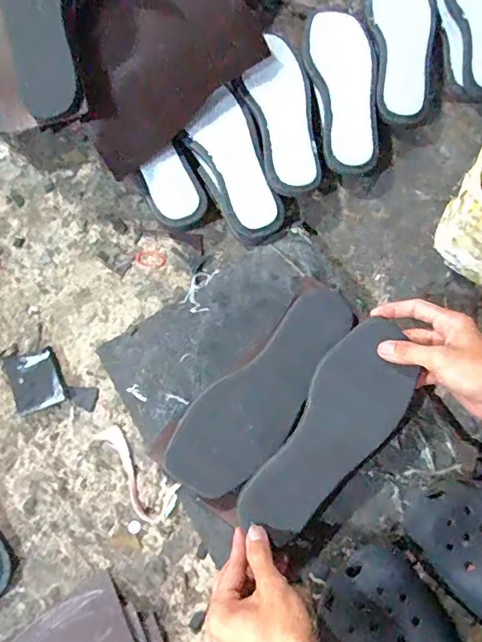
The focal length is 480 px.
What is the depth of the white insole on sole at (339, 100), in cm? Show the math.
Opposite edges: (328, 10), (364, 174)
Physical span ≈ 21.0 cm
Span in the image = √((364 − 328)² + (174 − 10)²) = 168 px
Distance = focal length × physical span ÷ span in the image = 480 × 21.0 ÷ 168 = 60.0 cm
